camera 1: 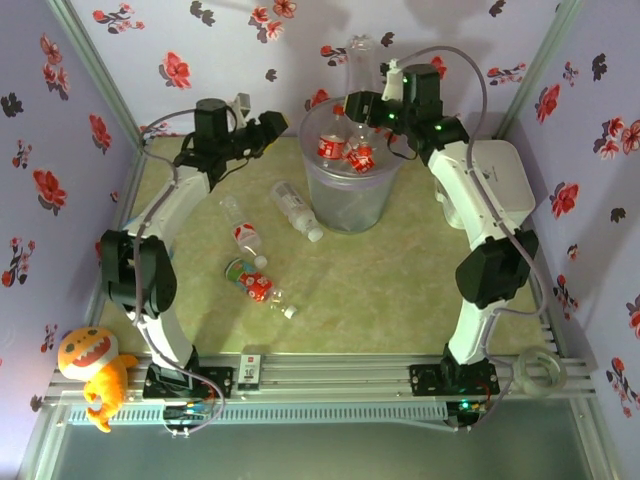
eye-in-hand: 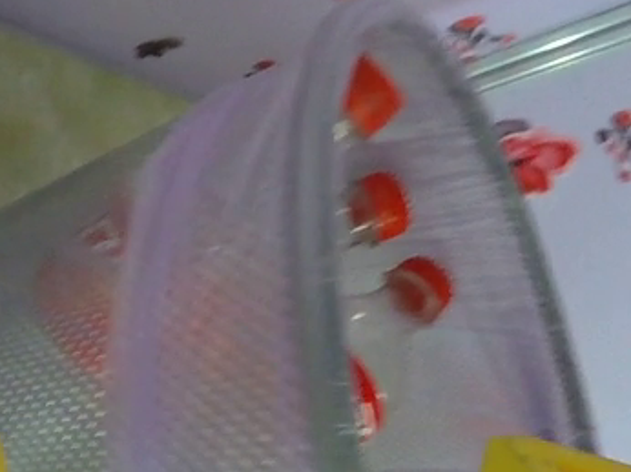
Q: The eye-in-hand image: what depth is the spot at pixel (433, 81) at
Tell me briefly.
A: Depth: 28.9 centimetres.
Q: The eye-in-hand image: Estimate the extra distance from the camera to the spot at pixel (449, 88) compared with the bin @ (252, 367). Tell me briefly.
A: Estimated 16.0 centimetres.
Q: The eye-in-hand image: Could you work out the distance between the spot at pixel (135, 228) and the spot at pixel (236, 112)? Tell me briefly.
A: About 3.8 centimetres.
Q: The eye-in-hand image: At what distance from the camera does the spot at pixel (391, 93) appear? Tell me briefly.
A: Roughly 22.8 centimetres.
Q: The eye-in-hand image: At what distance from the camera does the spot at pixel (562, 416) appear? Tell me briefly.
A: About 34.6 centimetres from the camera.
